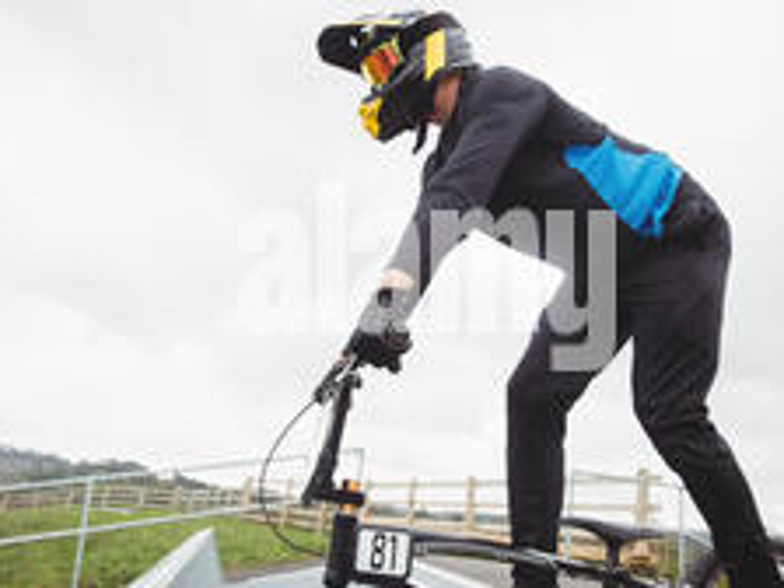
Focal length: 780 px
Find the distance between the cyclist and the camera. 1.54m.
Work out how far the black pant is from the camera's viewpoint. 1.51m.
For the log: distance between the bicycle frame at pixel (498,554) and the black pant at pixel (659,404)? 0.42m.
For this image, determine the depth of the bicycle frame. 1.43m.
Say whether the black helmet is located less than 0.8m from the camera that shot this. (yes/no) No.
What's the range from the camera to the spot at (558,355)? 1.62m.
Compute the depth of the spot at (596,278) in camera coordinates. 1.58m.
What's the depth of the spot at (593,337) in this frame? 1.60m.
